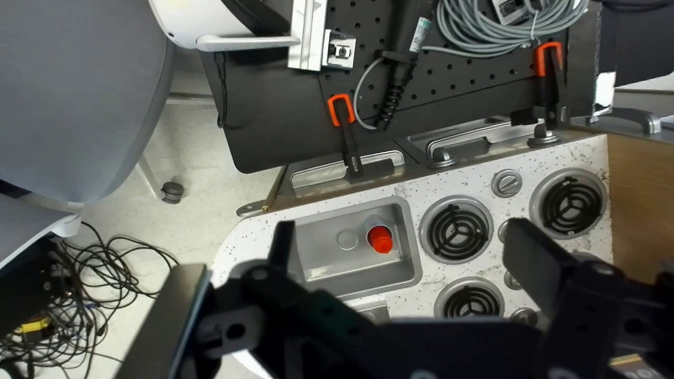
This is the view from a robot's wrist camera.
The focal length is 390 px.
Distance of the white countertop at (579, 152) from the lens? 66.5 cm.
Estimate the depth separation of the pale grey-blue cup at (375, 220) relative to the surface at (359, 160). 26.6 cm.
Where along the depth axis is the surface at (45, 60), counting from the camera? 70.3 cm.
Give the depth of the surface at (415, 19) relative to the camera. 43.8 cm.
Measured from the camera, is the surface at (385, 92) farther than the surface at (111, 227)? No.
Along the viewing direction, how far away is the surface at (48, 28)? 68.9 cm.
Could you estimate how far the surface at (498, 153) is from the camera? 71.1 cm.
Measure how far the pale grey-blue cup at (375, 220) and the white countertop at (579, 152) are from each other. 37.6 cm.
